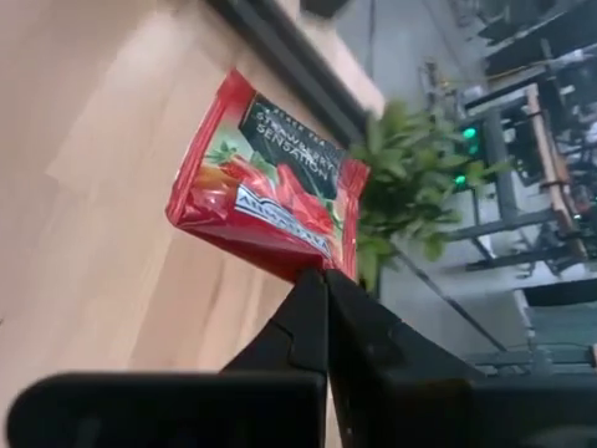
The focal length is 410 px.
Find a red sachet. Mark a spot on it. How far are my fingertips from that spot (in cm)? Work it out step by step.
Where the fingertips would meet: at (315, 290), depth: about 10.9 cm
Red sachet: at (266, 191), depth: about 12.2 cm
Forward = object depth - fingertip depth = 12.2 - 10.9 = 1.3 cm
Right of the fingertips: about -1.3 cm
Down from the fingertips: about -2.8 cm
Distance = sqrt(forward^2 + right^2 + down^2) = sqrt(1.3^2 + (-1.3)^2 + (-2.8)^2) = 3.3 cm
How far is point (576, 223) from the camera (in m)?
2.539
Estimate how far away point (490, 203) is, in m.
3.096
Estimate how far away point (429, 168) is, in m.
0.352
